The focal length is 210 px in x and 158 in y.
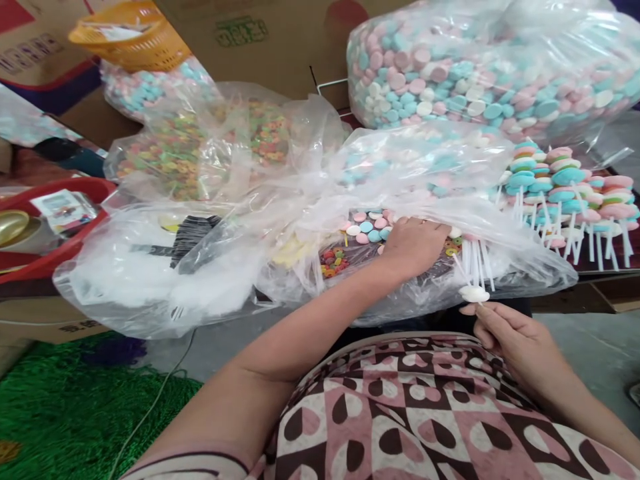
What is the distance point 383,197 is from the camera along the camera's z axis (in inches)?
11.42

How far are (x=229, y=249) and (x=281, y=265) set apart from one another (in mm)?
91

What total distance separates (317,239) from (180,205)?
0.730 feet

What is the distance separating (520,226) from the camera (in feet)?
0.785

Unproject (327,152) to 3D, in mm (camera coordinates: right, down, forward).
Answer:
(16, -219, 396)

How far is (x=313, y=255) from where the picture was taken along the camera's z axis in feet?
1.153

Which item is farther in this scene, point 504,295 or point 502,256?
point 504,295

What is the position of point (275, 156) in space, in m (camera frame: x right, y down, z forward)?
(-0.100, -0.257, 0.514)

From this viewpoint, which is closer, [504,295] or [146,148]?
[504,295]

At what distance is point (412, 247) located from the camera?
25.2 centimetres

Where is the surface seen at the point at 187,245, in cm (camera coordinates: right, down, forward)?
(-19.7, 1.0, 36.1)

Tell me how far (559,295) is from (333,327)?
0.721 meters

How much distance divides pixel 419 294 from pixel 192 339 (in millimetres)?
1157

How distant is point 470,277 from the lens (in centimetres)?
27.2

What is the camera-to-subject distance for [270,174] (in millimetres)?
505

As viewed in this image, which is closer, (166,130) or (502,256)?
(502,256)

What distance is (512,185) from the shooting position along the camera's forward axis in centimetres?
25.6

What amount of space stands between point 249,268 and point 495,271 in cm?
36.8

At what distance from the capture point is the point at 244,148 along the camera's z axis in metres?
0.448

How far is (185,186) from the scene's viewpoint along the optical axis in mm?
527

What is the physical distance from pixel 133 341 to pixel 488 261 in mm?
1528
